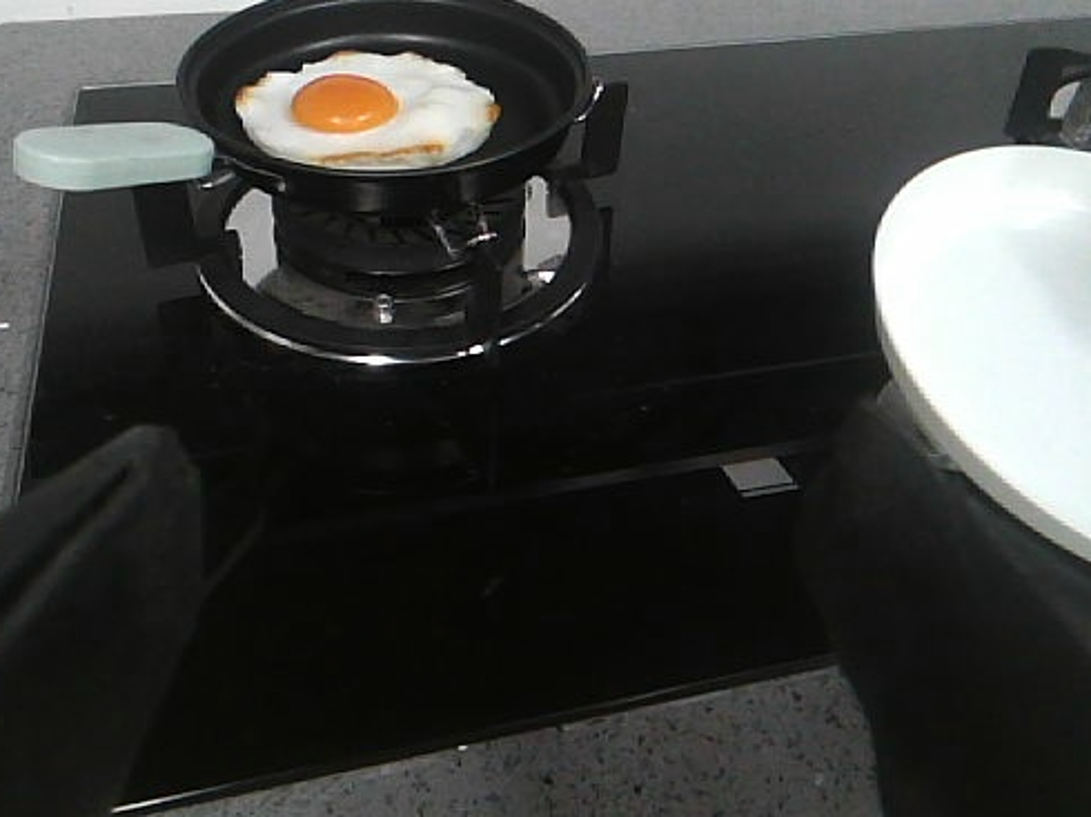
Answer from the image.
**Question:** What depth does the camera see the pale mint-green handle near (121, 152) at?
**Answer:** The camera is 337 mm from the pale mint-green handle near (121, 152).

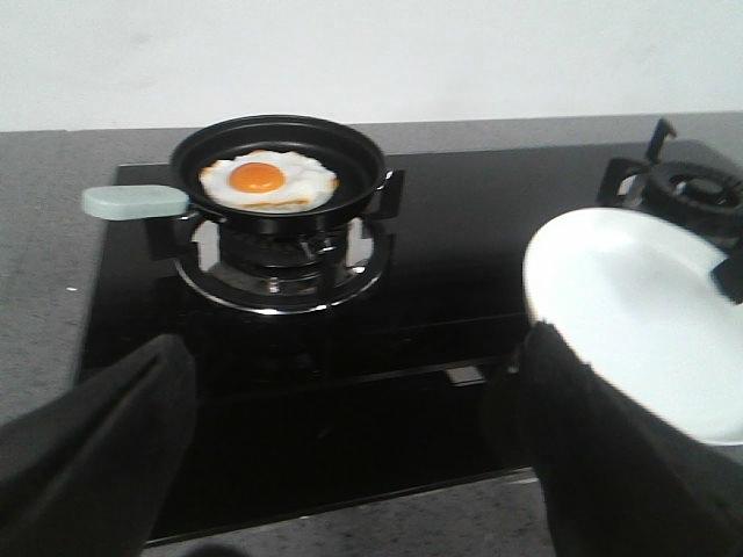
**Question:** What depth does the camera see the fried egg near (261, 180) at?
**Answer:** The camera is 439 mm from the fried egg near (261, 180).

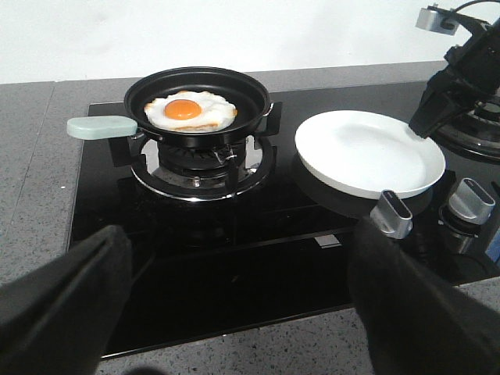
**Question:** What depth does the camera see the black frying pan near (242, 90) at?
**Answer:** The camera is 484 mm from the black frying pan near (242, 90).

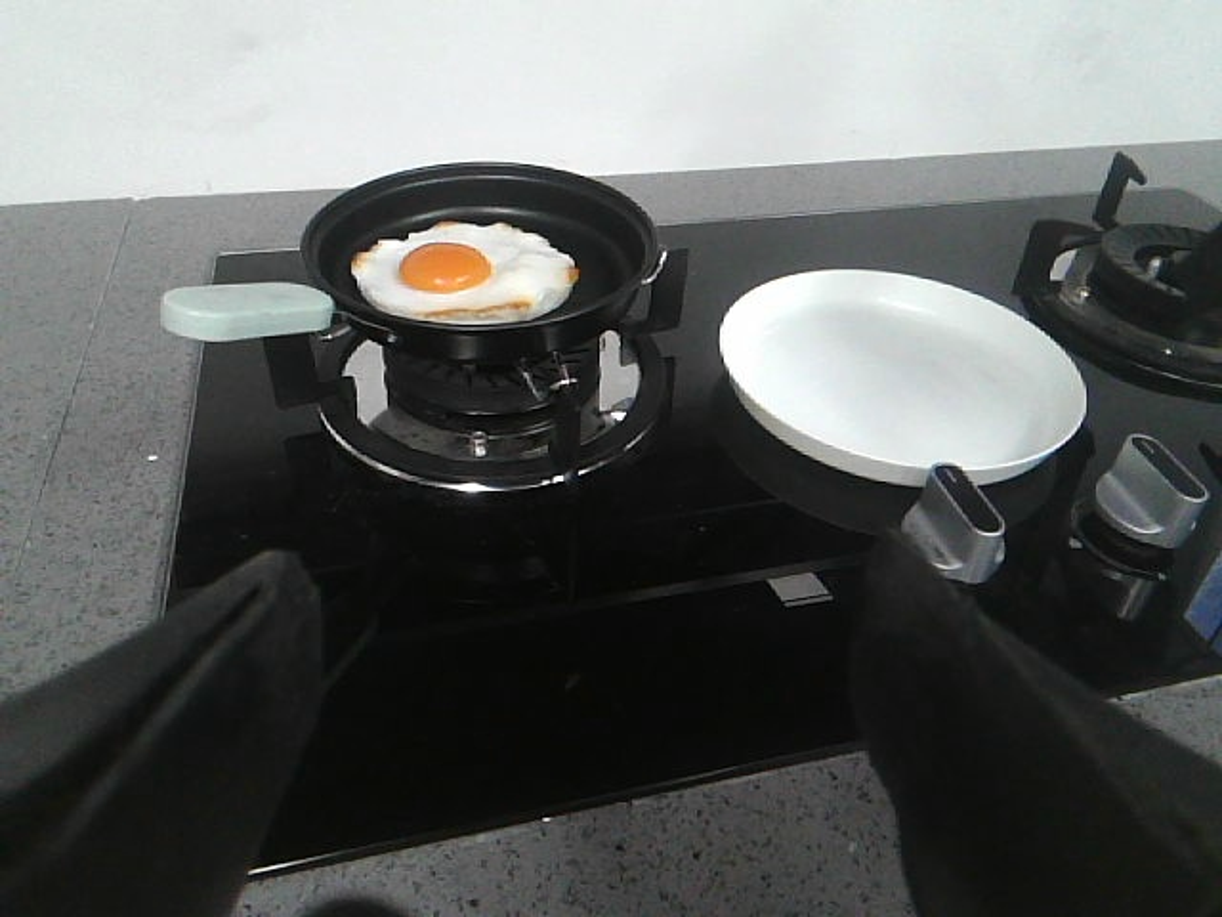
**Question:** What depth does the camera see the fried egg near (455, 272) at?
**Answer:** The camera is 435 mm from the fried egg near (455, 272).

